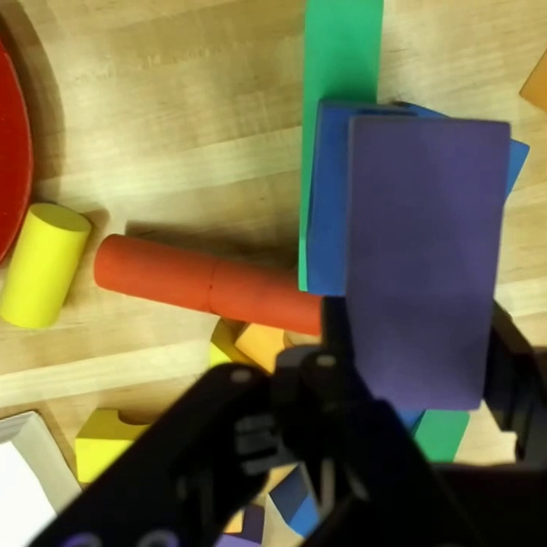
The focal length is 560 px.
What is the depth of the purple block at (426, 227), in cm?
14.4
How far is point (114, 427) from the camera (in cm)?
40.1
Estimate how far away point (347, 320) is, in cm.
14.8
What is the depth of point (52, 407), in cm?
42.3
